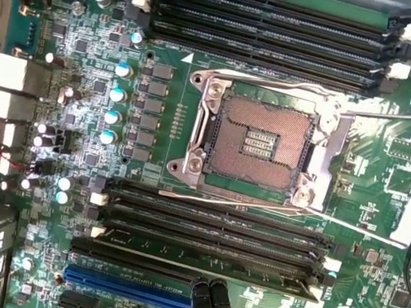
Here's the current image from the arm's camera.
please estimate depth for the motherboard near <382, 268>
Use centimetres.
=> 21 centimetres.
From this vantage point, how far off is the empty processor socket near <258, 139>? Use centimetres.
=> That's 20 centimetres.
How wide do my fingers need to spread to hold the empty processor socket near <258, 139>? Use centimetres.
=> The empty processor socket near <258, 139>: about 6 centimetres.
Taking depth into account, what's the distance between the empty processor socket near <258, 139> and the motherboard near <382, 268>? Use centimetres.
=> Looks like 12 centimetres.
